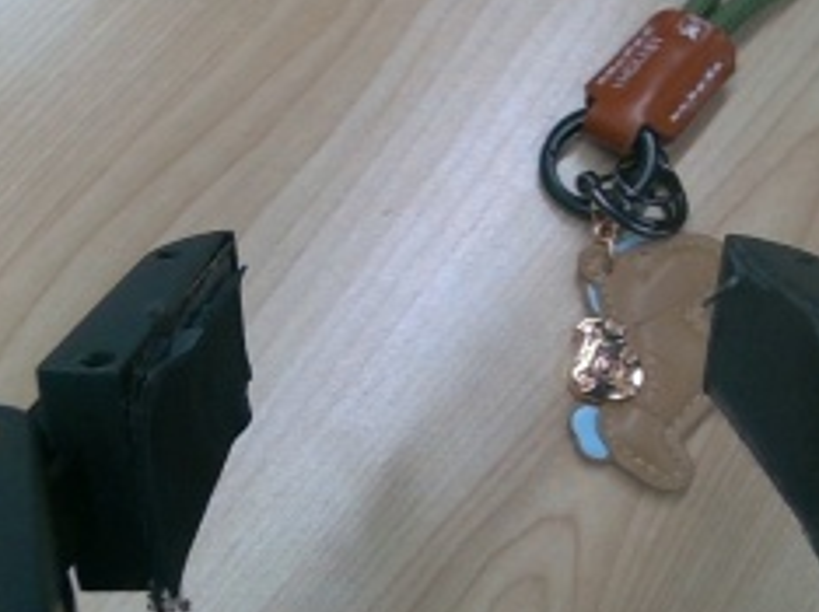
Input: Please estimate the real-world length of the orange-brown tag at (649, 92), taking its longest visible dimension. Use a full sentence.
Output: The actual length of the orange-brown tag at (649, 92) is close to 1.6 inches.
